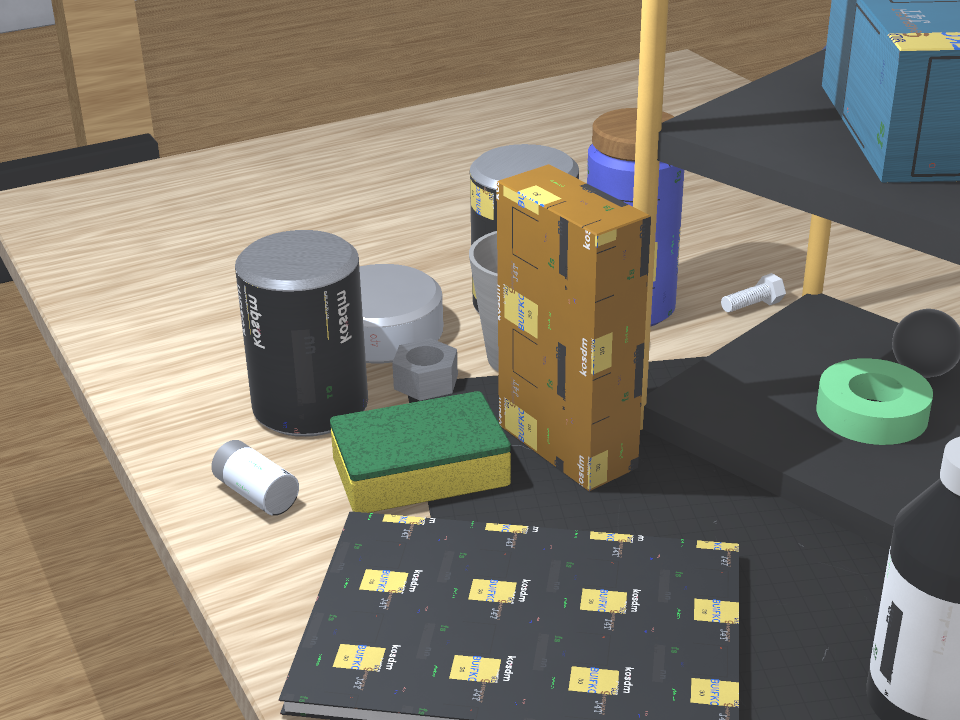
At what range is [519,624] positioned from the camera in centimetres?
71.6

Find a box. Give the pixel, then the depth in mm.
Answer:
(571, 322), 783 mm

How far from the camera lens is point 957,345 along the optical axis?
871 mm

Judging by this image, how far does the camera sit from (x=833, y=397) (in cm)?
84.1

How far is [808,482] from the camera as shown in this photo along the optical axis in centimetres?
80.2

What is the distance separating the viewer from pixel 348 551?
30.22 inches

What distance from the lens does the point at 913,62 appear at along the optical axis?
68.2 centimetres

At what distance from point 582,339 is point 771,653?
7.66 inches

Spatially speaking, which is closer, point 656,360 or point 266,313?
point 266,313

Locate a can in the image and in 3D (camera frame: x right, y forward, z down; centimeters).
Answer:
(302, 330), at (-10.5, 83.8, -1.7)

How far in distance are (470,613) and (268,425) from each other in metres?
0.221

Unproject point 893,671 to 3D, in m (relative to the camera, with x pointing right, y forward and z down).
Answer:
(0.190, 0.652, 0.143)

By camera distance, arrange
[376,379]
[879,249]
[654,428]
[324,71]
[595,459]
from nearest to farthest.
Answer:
1. [595,459]
2. [654,428]
3. [376,379]
4. [879,249]
5. [324,71]

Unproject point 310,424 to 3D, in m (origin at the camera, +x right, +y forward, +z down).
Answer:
(-0.104, 0.873, 0.040)

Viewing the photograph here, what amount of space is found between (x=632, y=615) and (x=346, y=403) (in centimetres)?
24.6

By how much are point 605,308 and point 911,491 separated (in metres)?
0.202

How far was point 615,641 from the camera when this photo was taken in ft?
2.312

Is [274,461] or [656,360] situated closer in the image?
[274,461]

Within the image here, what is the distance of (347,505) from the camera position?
0.822m
